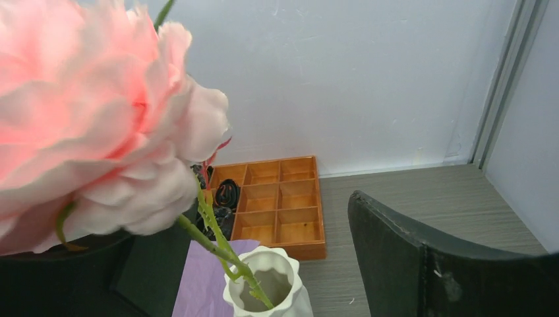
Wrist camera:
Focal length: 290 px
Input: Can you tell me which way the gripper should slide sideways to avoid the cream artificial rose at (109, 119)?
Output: Right
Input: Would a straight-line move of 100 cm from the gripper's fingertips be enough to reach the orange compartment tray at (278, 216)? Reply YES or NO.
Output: YES
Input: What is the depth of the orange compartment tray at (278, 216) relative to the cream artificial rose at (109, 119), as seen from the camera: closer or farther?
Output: Farther
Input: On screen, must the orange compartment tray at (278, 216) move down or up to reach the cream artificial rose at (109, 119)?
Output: Up
